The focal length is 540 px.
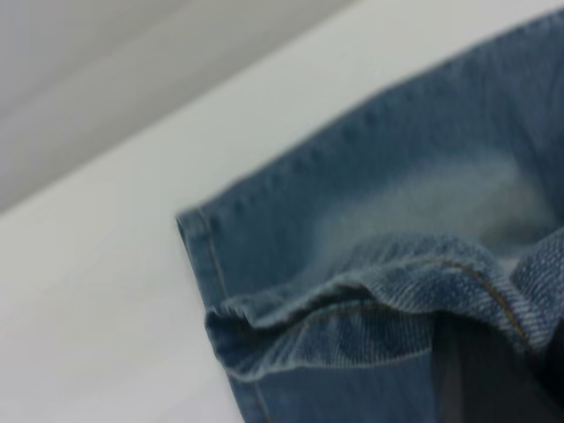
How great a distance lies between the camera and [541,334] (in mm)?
103

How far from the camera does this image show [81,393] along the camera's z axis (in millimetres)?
377

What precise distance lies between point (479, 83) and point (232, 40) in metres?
0.218

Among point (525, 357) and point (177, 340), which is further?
point (177, 340)

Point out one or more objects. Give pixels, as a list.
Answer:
- leg hem [352, 318]

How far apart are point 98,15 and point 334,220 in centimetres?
23.7

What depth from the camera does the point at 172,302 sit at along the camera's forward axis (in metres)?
0.392

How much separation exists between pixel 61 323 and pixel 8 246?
0.082m

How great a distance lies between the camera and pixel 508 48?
42.1 cm

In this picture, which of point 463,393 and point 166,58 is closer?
point 463,393

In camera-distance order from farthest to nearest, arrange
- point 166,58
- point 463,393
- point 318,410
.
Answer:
point 166,58 → point 318,410 → point 463,393

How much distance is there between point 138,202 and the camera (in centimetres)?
42.6

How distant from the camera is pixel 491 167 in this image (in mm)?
392

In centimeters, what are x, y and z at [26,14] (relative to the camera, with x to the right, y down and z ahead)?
(-18.3, -14.4, 38.3)

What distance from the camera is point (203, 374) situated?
1.220 ft

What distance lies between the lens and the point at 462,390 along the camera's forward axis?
0.287ft

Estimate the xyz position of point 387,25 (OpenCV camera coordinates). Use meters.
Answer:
(0.083, -0.162, 0.456)

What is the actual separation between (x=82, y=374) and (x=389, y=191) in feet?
0.834
